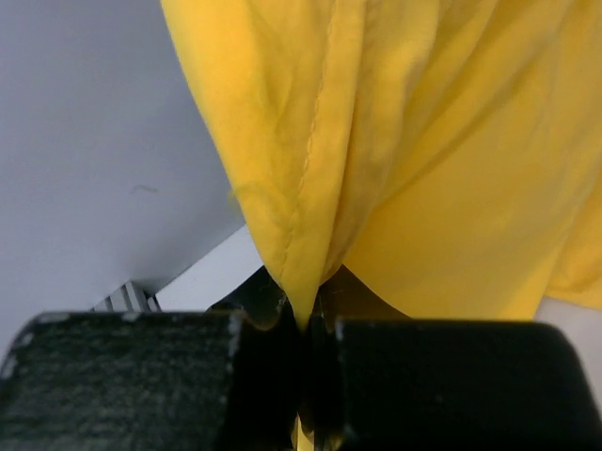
> Estimate the distance between the camera and point <188, 133>.
a: 75.1cm
b: 48.6cm
c: 115.8cm
d: 178.7cm
b: 48.6cm
> how far away is point <26, 69> from the camera in this shot
a: 18.5cm
b: 36.5cm
b: 36.5cm
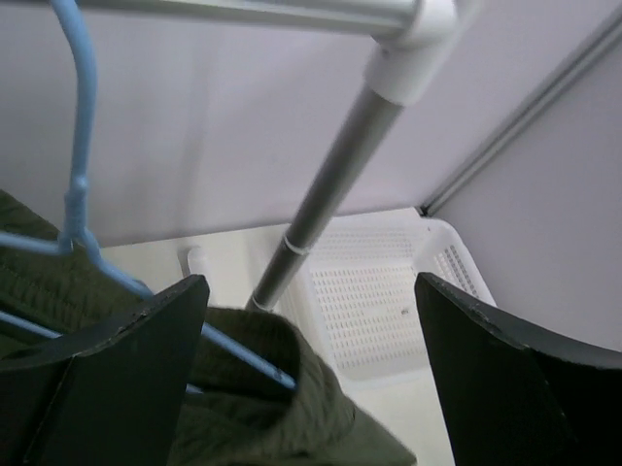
> Estimate the distance between the camera and point <548, 249>.
a: 71.2cm
b: 49.4cm
c: 23.8cm
d: 34.3cm
a: 71.2cm
> how far away is point <510, 247> from the camera in this shot
a: 734.7cm
b: 163.5cm
c: 346.6cm
d: 77.1cm
d: 77.1cm
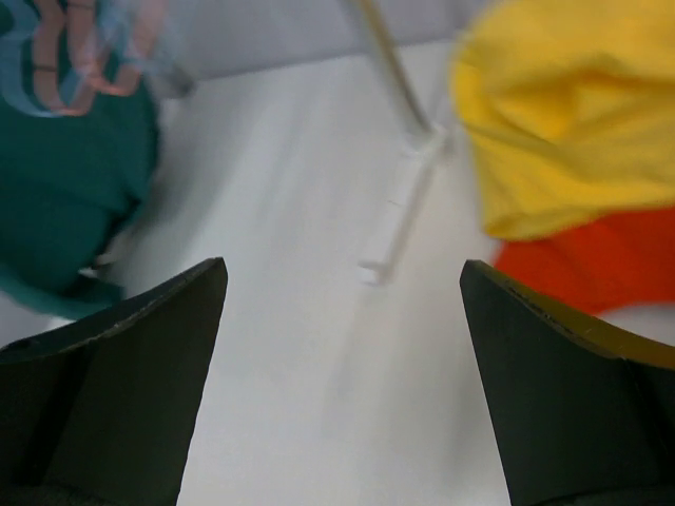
> Estimate the distance between the camera and point <343, 227>.
a: 118.1cm
b: 52.8cm
c: 35.4cm
d: 79.0cm
b: 52.8cm
> how far away is point <78, 481> from the camera in this shot
a: 7.1cm
b: 3.4cm
a: 7.1cm
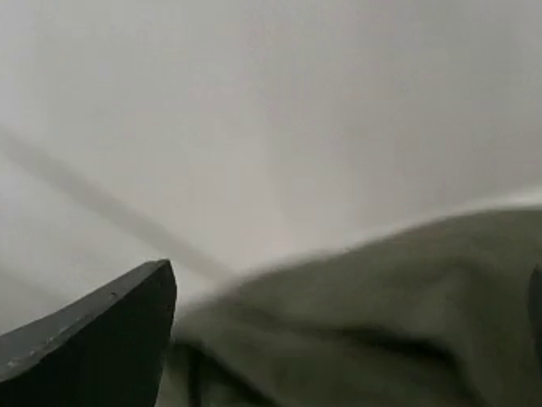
> Estimate the distance between the camera and point <98, 264>.
a: 45.8cm
b: 81.4cm
a: 45.8cm
> how far away is point <468, 61> from the camera in this shot
a: 33.5cm
b: 47.7cm
a: 33.5cm
